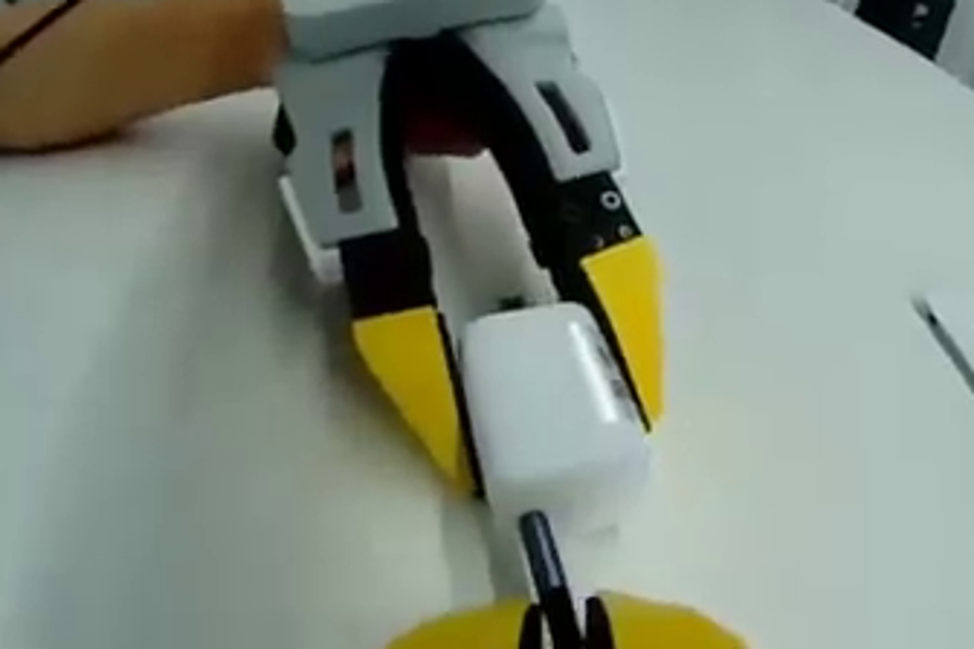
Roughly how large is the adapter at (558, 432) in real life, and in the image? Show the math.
Physical size: about 5.6 cm
Edge pixels: (533, 308), (579, 535)
Apparent size = sqrt((579 - 533)^2 + (535 - 308)^2) = 232 px
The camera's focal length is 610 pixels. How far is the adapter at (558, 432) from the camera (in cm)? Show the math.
Depth = focal length * physical size / apparent size = 610 * 5.6 / 232 = 14.7 cm
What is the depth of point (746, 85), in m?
0.455
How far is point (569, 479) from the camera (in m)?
0.128
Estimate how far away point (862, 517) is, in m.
0.166
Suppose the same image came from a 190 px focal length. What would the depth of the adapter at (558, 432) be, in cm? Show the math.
Depth = focal length * physical size / apparent size = 190 * 5.6 / 232 = 4.6 cm
